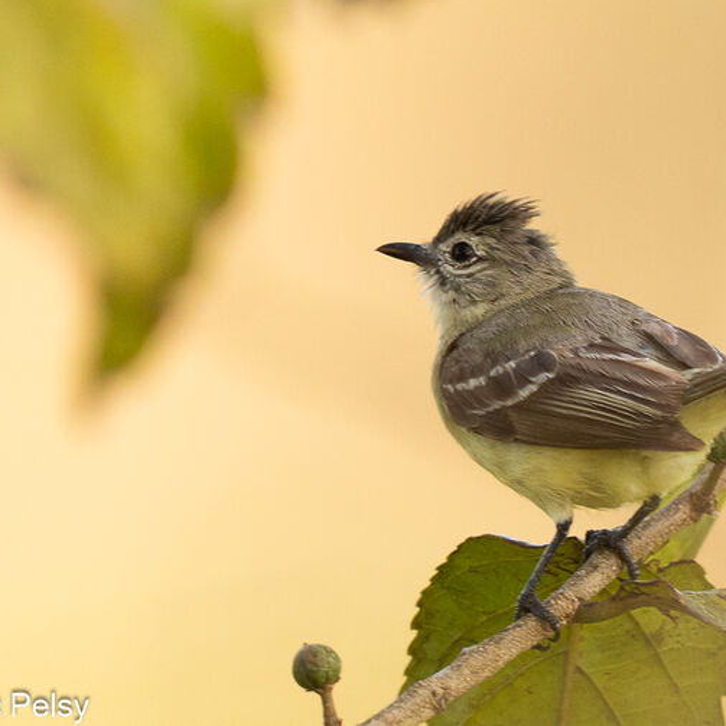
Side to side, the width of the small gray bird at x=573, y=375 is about two inches.
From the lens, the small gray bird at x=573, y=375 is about fifteen inches away.
